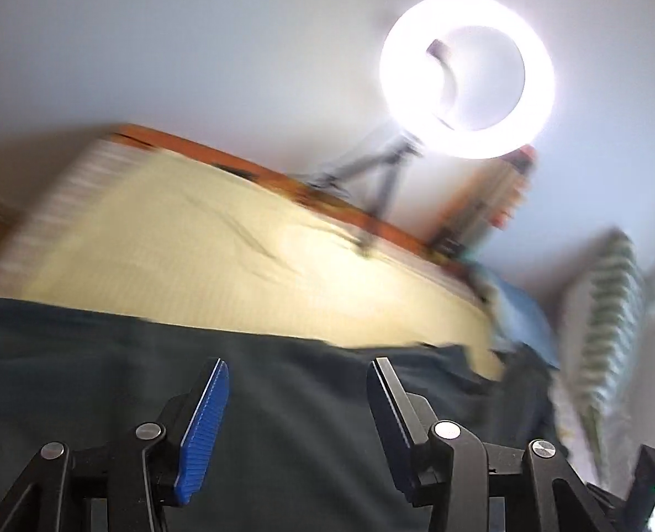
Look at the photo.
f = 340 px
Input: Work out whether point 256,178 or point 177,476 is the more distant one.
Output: point 256,178
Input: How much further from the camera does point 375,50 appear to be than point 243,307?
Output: ~0.101 meters
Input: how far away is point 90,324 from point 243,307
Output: ~0.150 meters
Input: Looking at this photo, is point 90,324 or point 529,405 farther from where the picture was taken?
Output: point 529,405
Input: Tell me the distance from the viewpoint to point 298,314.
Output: ~0.363 meters
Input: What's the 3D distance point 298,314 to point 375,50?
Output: ~0.395 meters
